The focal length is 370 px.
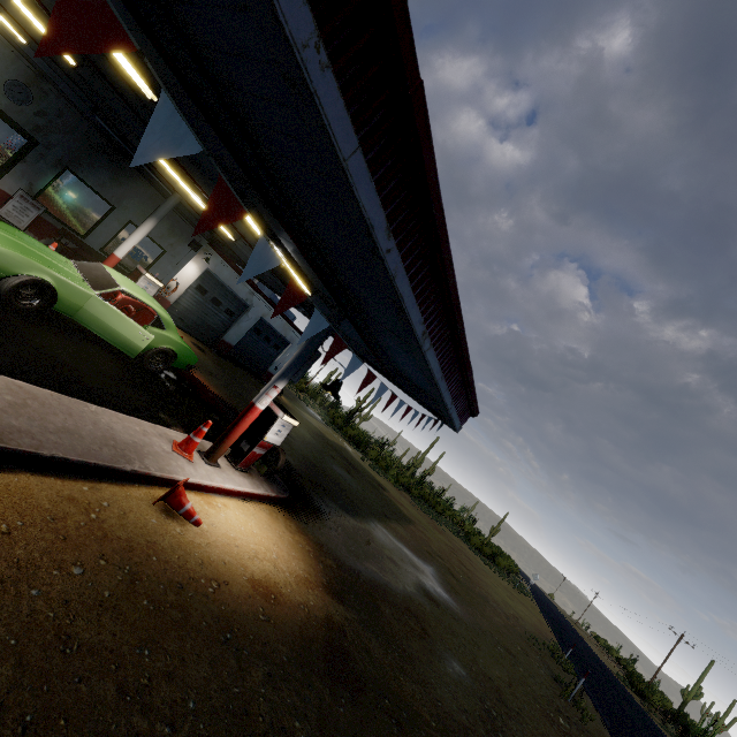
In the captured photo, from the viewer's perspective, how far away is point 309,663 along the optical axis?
4.39 meters

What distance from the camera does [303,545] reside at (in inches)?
289

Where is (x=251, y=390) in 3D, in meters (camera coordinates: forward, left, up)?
(19.12, 6.07, -1.17)

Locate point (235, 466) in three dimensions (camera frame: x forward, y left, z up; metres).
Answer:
(7.60, 2.74, -2.03)

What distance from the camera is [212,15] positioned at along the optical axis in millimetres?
2801

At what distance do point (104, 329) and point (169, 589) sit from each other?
20.5 feet

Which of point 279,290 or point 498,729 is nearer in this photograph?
point 498,729

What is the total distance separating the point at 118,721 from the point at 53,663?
1.97 feet

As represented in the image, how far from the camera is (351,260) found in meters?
5.21

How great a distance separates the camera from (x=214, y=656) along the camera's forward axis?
11.6ft

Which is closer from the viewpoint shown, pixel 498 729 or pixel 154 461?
pixel 154 461

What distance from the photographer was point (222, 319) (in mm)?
20125

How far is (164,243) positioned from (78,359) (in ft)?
31.6

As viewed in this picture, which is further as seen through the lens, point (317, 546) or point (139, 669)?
point (317, 546)

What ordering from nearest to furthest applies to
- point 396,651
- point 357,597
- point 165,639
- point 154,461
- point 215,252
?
point 165,639, point 154,461, point 396,651, point 357,597, point 215,252

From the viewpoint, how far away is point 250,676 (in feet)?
11.9

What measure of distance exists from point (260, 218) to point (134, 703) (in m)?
6.70

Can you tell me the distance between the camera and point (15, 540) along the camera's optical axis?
3.13 m

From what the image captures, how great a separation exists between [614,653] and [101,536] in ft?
343

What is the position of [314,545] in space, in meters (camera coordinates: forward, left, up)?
(7.81, 1.14, -3.75)

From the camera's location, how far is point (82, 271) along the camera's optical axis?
8.26 metres

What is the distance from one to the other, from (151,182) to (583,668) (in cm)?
3339

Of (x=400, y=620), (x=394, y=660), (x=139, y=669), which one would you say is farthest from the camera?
(x=400, y=620)
